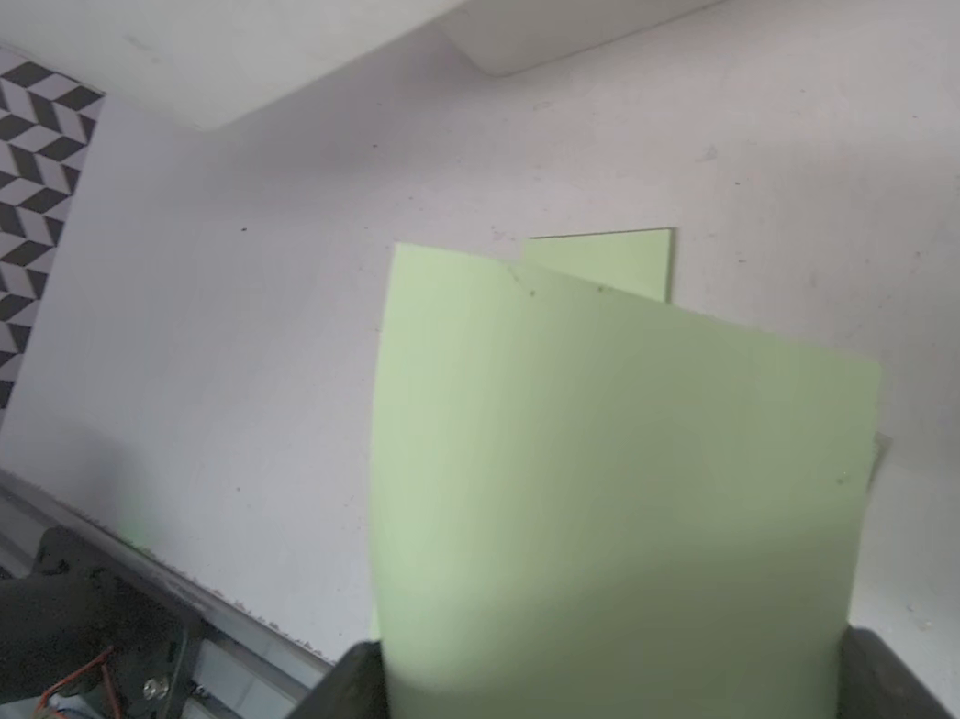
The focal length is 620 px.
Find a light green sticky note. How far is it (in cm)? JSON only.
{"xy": [645, 702], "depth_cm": 7.7}
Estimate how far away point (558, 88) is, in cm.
29.8
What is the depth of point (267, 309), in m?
0.372
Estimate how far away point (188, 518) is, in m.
0.365
